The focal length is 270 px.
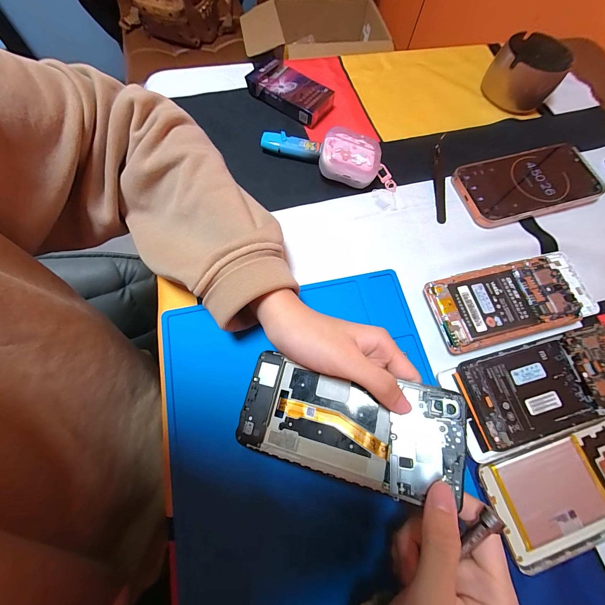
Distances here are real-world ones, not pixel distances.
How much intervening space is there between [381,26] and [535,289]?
0.953 metres

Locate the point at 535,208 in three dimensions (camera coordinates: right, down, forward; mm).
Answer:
(259, -104, 304)

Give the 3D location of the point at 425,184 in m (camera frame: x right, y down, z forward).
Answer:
(0.145, -0.138, 0.322)

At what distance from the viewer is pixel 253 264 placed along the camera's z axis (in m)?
0.206

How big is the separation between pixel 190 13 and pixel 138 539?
119.5 cm

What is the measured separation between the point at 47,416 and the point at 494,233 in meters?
0.485

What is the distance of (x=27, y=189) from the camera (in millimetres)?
216

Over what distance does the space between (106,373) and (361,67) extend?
0.513 meters

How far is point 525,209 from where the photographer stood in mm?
304

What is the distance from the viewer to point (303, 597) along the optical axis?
0.633 feet

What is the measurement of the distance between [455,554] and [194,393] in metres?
0.201

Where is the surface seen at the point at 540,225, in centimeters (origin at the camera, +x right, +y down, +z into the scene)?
(27.1, -8.8, 31.1)

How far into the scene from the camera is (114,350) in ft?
0.977

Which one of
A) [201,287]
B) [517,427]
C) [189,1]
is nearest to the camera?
[201,287]

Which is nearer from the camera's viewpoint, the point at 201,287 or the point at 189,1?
the point at 201,287

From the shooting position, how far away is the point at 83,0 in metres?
0.894

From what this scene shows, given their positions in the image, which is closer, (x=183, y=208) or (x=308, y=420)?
(x=308, y=420)

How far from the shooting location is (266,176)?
12.69 inches

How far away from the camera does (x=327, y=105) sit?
0.344m

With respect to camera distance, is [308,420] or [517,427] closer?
[308,420]

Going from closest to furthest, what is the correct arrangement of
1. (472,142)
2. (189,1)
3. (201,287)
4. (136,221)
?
(201,287) < (136,221) < (472,142) < (189,1)

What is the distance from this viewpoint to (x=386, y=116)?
0.356 meters

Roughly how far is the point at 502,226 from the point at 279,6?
3.094 feet
